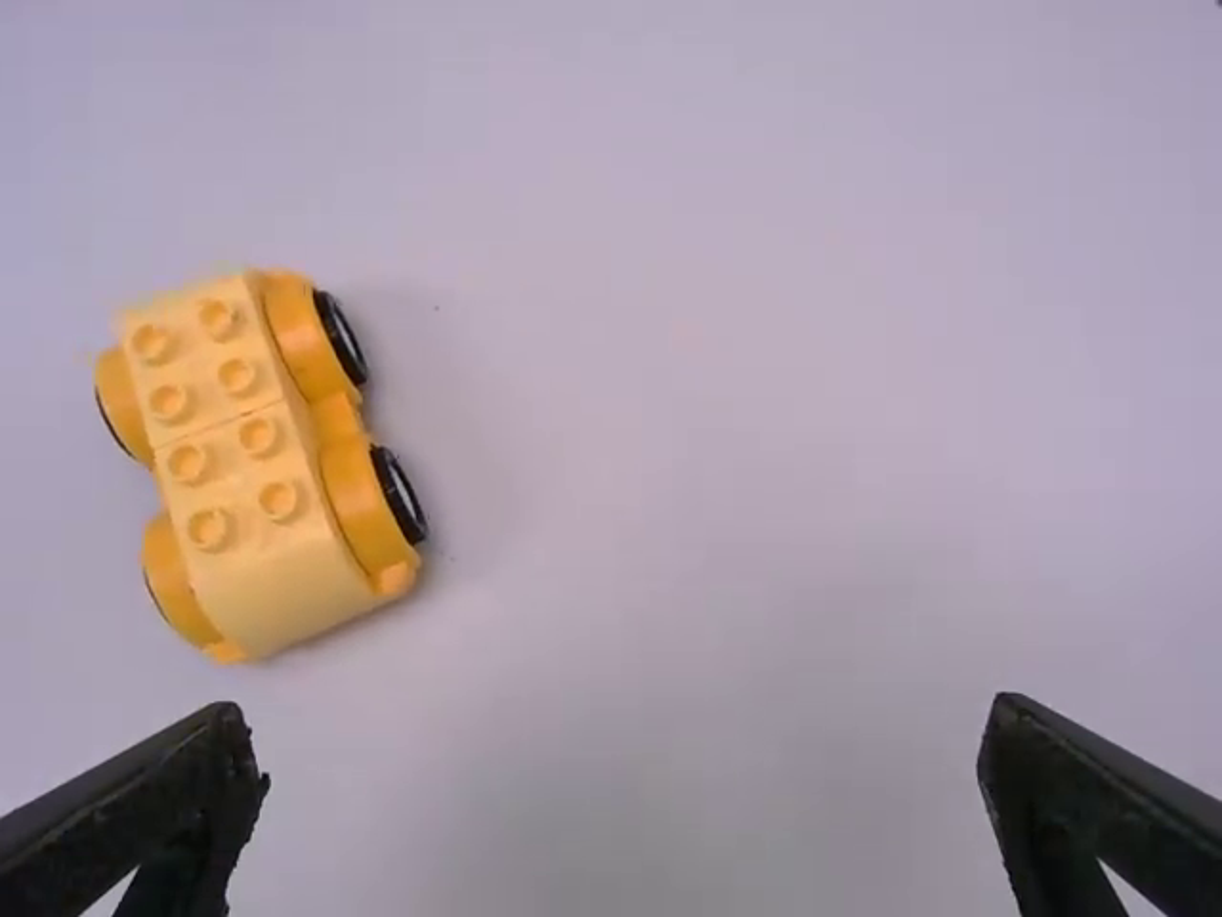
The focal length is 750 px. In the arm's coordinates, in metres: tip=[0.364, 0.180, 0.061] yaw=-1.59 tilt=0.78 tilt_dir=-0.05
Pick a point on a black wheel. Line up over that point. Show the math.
Black wheel: pixel (396, 488)
Spot straight below the gripper: (609, 730)
Offset right in the picture ~ -0.050 m
Offset up in the picture ~ 0.055 m
Picture right, in the arm's axes = (cos(yaw), sin(yaw)) = (cos(-1.59), sin(-1.59)) = (-0.019, -1.000)
Picture up, in the arm's axes = (-sin(yaw), cos(yaw)) = (1.000, -0.019)
Move = offset right * picture right + offset up * picture up = -0.050 * (-0.019, -1.000) + 0.055 * (1.000, -0.019) = (0.056, 0.049) m
Target = tip + move = (0.364, 0.180) + (0.056, 0.049) = (0.420, 0.229) m
Distance to move = sqrt(0.056**2 + 0.049**2) = 0.074 m
Lined up to begin with (within 0.02 m)? 0.074 >= 0.02, so no
